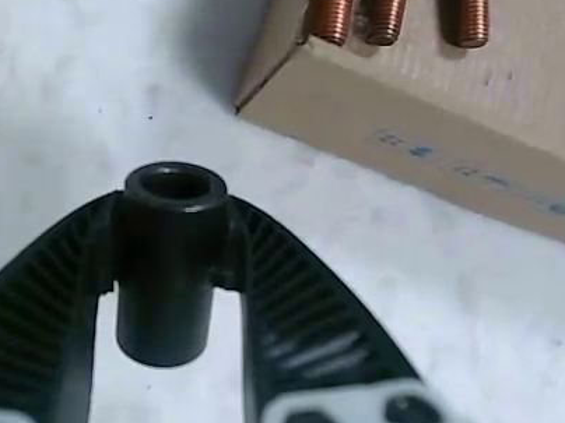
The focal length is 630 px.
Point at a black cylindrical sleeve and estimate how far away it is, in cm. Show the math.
Pixel: (168, 292)
Edge pixels: (172, 164), (172, 366)
Span in the image = 366 - 164 = 202 px
Actual span ≈ 4.2 cm
Depth = focal length · actual span / span in the image = 630 · 4.2 / 202 = 13.1 cm
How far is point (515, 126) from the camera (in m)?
0.14
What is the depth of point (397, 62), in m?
0.20
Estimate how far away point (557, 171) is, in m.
0.15
